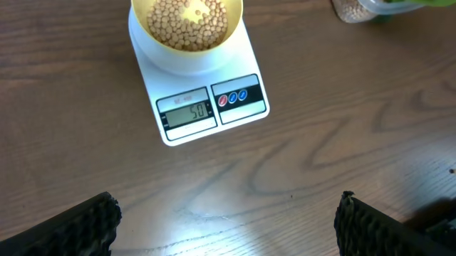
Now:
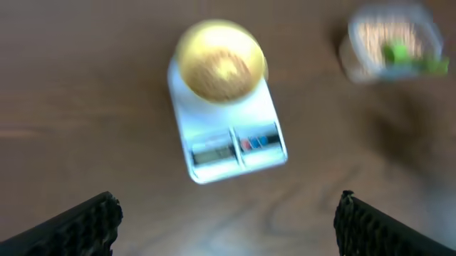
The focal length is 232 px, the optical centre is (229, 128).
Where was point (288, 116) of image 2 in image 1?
[271, 65]
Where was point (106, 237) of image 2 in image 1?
on the gripper
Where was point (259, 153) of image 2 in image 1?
[238, 109]
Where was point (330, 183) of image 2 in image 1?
[317, 136]
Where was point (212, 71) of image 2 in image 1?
[179, 13]
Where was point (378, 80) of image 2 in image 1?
[374, 18]
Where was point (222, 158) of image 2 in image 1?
[198, 118]
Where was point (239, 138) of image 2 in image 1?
[215, 95]
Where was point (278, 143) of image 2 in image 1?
[259, 95]
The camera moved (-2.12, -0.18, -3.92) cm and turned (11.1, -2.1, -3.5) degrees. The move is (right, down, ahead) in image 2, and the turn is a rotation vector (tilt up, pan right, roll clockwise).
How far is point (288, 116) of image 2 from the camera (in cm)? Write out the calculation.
Same point in image 1: (271, 65)
Lens distortion: small
With the camera's turn undone = (271, 65) rotated by (-11.1, 2.1, 3.5) degrees = (281, 114)
Parallax in x = 281 - 288 = -7 px, too small to triangulate
Estimated depth ~ 40.0 cm
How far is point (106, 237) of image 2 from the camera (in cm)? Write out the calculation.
Same point in image 1: it moves with the camera, so can't triangulate
Estimated depth ~ 9.1 cm
